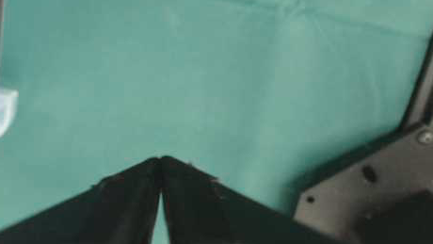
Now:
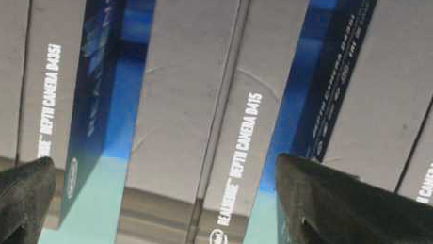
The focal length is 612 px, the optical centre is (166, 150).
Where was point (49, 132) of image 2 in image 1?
out of view
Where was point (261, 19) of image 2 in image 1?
out of view
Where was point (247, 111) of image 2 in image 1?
out of view
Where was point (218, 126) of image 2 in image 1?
out of view
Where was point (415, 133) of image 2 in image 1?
out of view
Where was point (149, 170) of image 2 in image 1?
out of view
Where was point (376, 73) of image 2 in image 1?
out of view
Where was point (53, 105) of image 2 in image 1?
out of view
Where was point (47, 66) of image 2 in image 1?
out of view
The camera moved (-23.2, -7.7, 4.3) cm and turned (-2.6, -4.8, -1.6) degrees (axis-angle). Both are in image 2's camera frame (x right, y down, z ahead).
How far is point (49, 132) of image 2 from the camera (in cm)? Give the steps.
Match in image 1: out of view, so can't triangulate
Depth by eye ≈ 25.5 cm
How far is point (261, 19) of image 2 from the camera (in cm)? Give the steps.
Match in image 1: out of view, so can't triangulate
Depth by eye ≈ 22.5 cm
